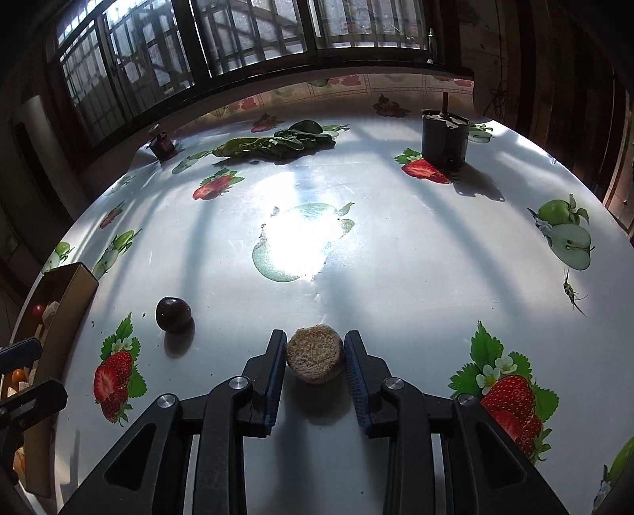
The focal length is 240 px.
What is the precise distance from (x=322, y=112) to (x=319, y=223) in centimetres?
37.8

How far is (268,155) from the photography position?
0.320 meters

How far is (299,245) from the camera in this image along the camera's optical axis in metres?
0.187

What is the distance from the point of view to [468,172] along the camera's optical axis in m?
0.226

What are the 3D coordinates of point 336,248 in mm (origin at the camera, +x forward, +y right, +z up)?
(178, 17, 18)

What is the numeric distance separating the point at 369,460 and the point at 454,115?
0.343 meters

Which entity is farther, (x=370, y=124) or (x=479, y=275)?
(x=370, y=124)

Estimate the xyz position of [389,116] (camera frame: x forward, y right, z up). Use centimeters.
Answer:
(38.4, 14.8, 30.6)

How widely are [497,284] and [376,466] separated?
0.447 ft

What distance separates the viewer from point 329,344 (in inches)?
4.41

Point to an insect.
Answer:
[570,292]

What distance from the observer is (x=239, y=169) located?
310 millimetres

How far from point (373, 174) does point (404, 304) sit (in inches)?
6.32

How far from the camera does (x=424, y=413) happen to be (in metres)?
0.061

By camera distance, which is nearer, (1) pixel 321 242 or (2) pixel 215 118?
(1) pixel 321 242

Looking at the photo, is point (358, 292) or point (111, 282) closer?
point (358, 292)

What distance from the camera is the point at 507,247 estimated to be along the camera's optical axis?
5.87 inches

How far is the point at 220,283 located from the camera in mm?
174
